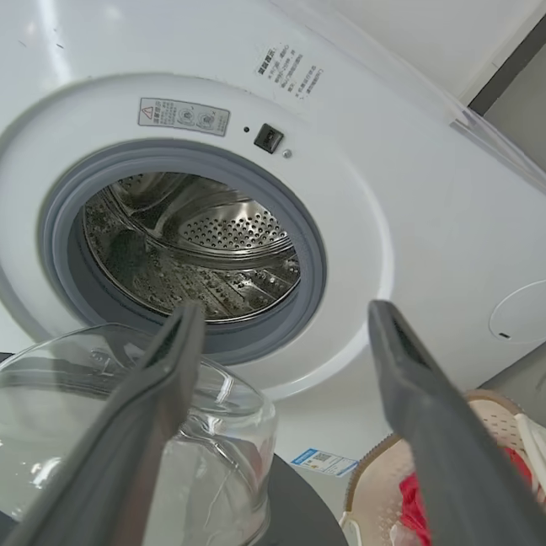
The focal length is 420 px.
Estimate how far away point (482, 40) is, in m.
0.843
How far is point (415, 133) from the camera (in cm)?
37.4
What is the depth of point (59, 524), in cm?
6.0
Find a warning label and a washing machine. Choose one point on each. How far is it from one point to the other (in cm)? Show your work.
Warning label: pixel (163, 113), depth ≈ 38.7 cm
Washing machine: pixel (148, 148), depth ≈ 41.1 cm
Difference in the image plane ≈ 3.3 cm
Depth difference = 41.1 - 38.7 = 2.4 cm
Straight-line distance = √(difference in the image plane² + depth difference²) = √(3.3² + 2.4²) = 4.1 cm
